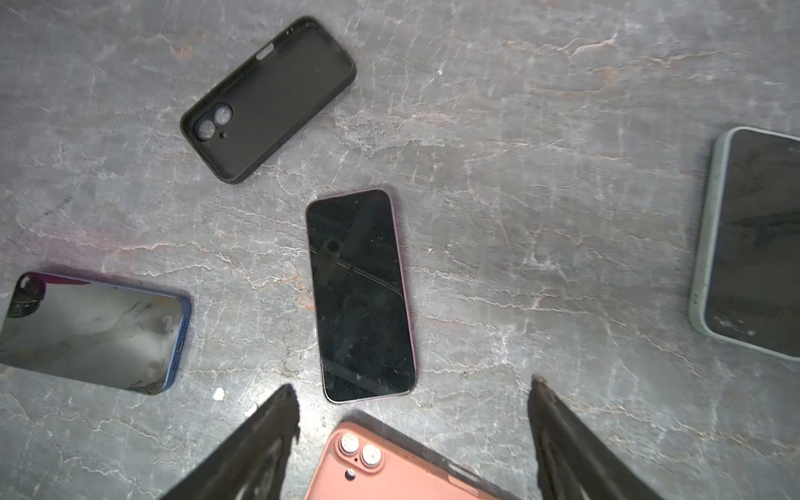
To hold on to the empty black case near (x=267, y=98) for as long as possible while panning, which way should the camera go, right or left?
a. right
b. left
Answer: b. left
Which side, right or left, should the arm veer to deliberately nudge the empty black case near (x=267, y=98)?
a. left
b. right
Answer: a. left
